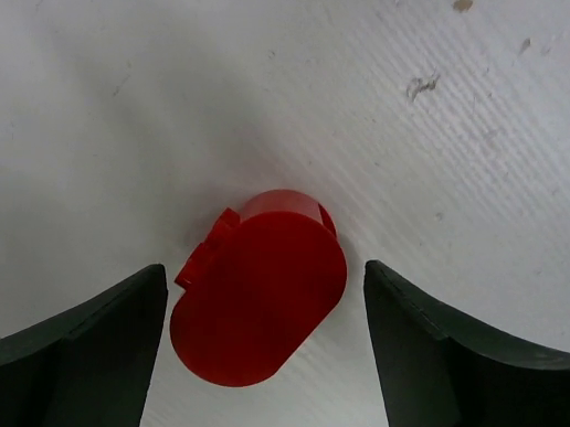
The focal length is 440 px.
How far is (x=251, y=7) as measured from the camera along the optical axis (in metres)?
0.139

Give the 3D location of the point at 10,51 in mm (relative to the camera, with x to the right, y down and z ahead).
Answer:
(-91, -54, 143)

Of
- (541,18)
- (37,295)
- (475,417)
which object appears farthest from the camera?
(37,295)

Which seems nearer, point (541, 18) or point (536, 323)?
point (541, 18)

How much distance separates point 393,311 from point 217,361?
0.061 meters

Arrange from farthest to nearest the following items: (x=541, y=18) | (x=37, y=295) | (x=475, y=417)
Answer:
(x=37, y=295) > (x=541, y=18) > (x=475, y=417)

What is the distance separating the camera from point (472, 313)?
0.165 metres

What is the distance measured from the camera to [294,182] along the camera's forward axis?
153mm

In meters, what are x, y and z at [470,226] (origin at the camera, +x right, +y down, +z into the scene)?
(0.066, 0.005, 0.157)

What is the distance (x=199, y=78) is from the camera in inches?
5.68

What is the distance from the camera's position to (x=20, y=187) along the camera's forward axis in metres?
0.155

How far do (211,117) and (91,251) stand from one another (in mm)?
67

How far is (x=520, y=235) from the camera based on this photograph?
15.7cm

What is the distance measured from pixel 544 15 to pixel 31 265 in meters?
0.198

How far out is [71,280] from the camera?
0.164m

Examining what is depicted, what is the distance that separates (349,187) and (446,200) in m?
0.035

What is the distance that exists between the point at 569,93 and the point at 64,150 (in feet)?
0.566

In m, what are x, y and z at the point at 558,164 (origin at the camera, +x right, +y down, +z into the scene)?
(0.094, -0.017, 0.150)

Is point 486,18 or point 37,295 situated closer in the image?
point 486,18

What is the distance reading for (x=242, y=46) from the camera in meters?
0.142

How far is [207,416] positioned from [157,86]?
0.131 m

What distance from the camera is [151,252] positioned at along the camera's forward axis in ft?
0.527

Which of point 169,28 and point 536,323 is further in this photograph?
point 536,323
